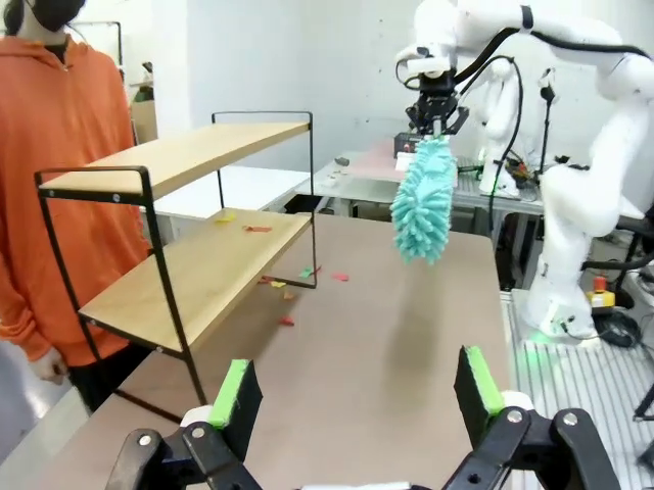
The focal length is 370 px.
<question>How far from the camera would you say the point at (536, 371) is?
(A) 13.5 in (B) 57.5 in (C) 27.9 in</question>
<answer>(C) 27.9 in</answer>
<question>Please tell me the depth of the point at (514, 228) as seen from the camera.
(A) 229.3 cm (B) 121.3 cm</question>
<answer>(A) 229.3 cm</answer>
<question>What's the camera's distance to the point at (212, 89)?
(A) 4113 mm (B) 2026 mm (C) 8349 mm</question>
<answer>(B) 2026 mm</answer>
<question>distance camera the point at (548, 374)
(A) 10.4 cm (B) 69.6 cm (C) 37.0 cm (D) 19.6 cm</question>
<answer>(B) 69.6 cm</answer>
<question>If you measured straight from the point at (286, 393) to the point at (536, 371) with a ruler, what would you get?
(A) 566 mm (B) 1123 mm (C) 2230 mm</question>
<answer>(A) 566 mm</answer>
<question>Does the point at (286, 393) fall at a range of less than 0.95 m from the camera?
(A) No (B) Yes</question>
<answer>(B) Yes</answer>
